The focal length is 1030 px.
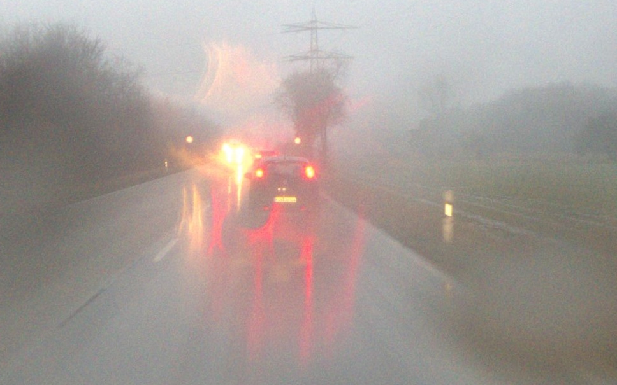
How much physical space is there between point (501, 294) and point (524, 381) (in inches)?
194

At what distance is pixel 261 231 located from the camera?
73.9 feet

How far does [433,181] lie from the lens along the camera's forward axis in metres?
17.5

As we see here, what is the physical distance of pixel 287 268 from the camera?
2264 centimetres

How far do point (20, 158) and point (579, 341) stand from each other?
36387 mm

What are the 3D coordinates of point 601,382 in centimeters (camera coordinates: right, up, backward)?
(205, -127, -731)

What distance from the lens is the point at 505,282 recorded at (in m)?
12.4

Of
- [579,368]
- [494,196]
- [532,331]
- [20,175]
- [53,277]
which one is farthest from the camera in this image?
[20,175]

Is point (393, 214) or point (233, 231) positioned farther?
point (233, 231)

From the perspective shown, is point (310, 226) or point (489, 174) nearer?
point (489, 174)

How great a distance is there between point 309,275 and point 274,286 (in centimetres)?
80

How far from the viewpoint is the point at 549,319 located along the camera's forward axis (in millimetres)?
9890

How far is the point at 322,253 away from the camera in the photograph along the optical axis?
74.3ft

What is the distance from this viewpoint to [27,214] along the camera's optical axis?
2444cm

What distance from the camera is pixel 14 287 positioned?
11.9 metres

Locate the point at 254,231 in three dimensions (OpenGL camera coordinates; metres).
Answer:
(-1.18, -0.81, -22.47)

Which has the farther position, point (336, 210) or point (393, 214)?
point (336, 210)

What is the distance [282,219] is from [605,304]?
41.5ft

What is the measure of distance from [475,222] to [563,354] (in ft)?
30.7

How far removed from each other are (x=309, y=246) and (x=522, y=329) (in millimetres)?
13438

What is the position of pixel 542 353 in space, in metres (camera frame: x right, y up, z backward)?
(1.90, -1.24, -8.44)

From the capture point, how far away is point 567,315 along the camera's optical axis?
9.61 m

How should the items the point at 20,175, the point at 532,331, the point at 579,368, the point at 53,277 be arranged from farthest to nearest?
1. the point at 20,175
2. the point at 53,277
3. the point at 532,331
4. the point at 579,368
